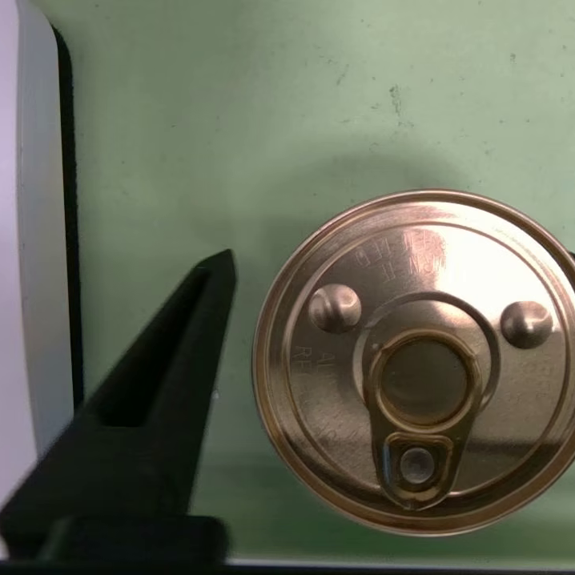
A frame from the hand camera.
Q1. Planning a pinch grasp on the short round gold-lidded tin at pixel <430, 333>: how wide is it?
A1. 6.6 centimetres

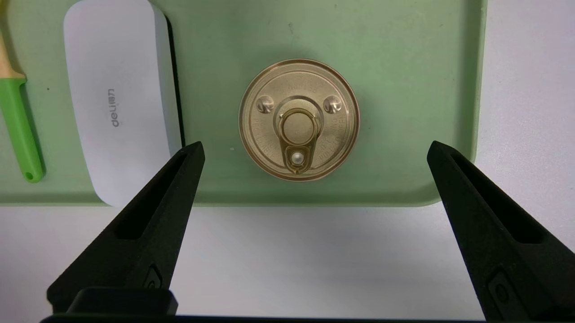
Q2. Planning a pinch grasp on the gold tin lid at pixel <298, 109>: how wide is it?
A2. 6.6 centimetres

